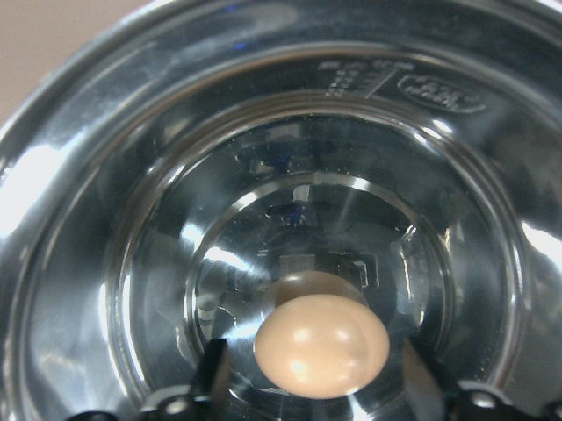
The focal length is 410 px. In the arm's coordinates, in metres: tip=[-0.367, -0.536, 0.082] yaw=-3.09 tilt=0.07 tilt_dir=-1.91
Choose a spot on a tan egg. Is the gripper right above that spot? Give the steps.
Tan egg: at (322, 346)
Going straight down, the gripper lands at: (314, 357)
Gap right in the image ≈ 0.002 m
Gap up in the image ≈ 0.007 m
Image right, in the arm's axes = (cos(yaw), sin(yaw)) = (cos(-3.09), sin(-3.09)) = (-0.999, -0.052)
Image up, in the arm's axes = (-sin(yaw), cos(yaw)) = (0.052, -0.999)
Move = gap right × image right + gap up × image up = 0.002 × (-0.999, -0.052) + 0.007 × (0.052, -0.999) = (-0.002, -0.007) m
Goal = tip + move = (-0.367, -0.536) + (-0.002, -0.007) = (-0.369, -0.543) m
Distance to move = √((-0.002)² + (-0.007)²) = 0.007 m
Lined up (within 0.02 m)? 0.007 < 0.02, so yes
